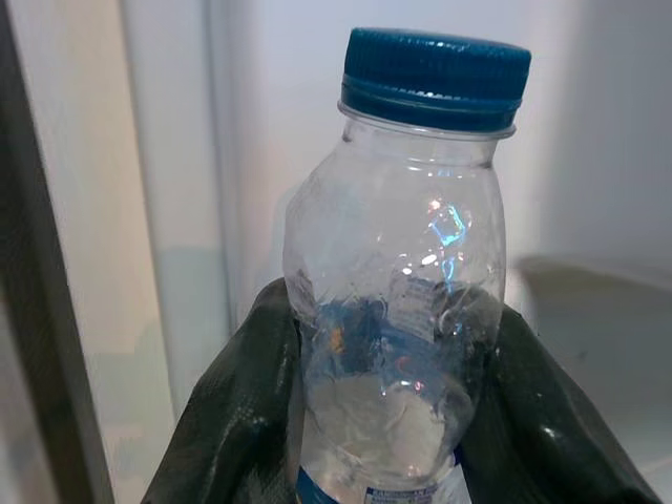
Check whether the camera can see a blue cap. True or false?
true
